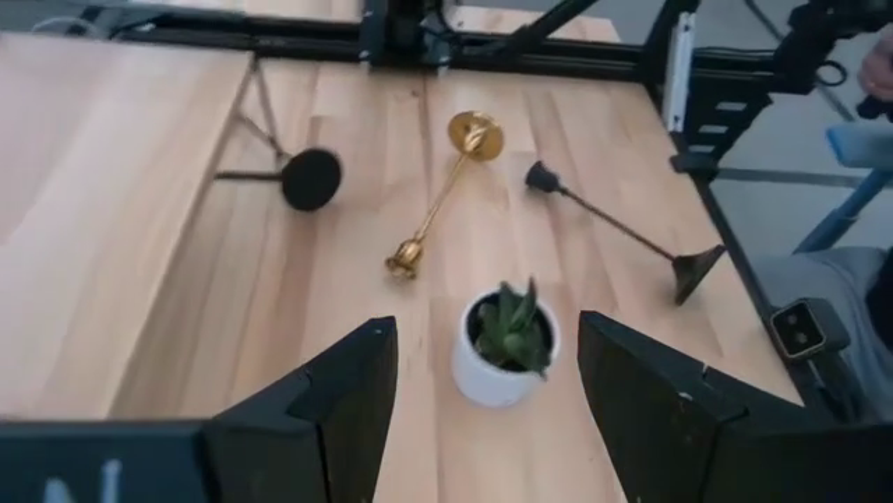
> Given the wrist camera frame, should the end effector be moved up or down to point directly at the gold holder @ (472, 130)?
up
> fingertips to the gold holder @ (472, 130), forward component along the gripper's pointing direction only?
0.419 m
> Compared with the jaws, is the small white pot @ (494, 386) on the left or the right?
right
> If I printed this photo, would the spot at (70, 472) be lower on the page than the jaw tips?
yes
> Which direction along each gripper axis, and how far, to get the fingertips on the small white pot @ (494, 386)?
0.022 m right, then 0.149 m down, then 0.184 m forward
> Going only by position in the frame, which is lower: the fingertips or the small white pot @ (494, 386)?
the small white pot @ (494, 386)
